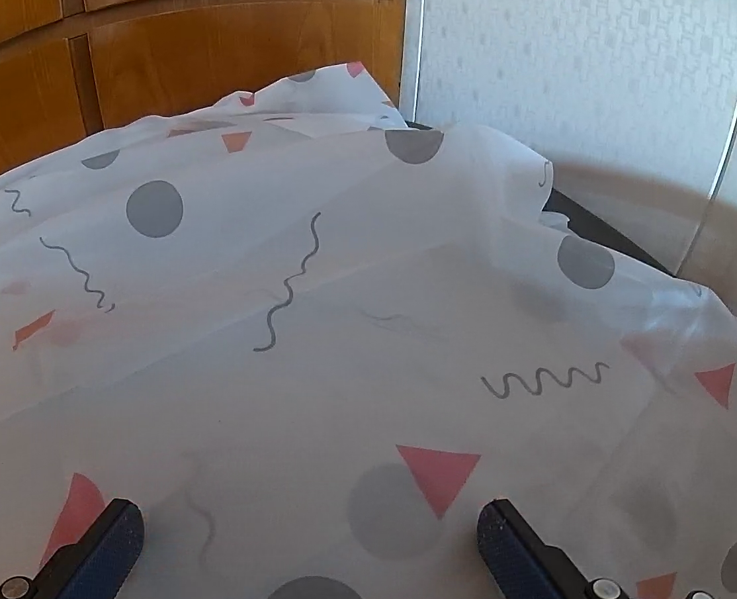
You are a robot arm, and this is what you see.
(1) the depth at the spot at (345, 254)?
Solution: 199 mm.
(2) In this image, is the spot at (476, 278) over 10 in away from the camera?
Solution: Nope.
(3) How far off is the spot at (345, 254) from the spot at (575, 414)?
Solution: 127 mm.
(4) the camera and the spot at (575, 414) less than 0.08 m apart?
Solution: Nope.
